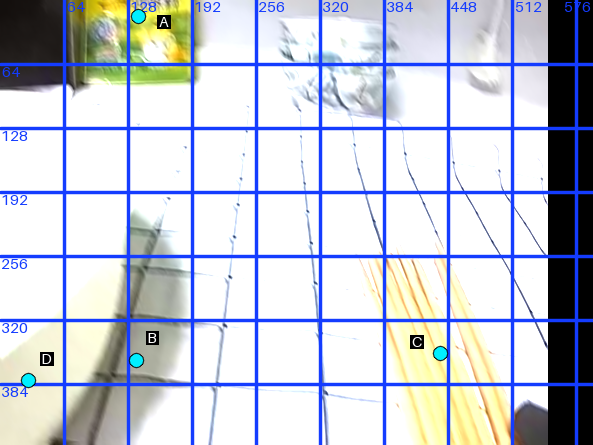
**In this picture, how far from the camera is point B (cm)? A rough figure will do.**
22

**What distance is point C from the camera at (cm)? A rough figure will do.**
24

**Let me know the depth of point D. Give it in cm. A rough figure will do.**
13

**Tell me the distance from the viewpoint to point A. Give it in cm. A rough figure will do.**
55

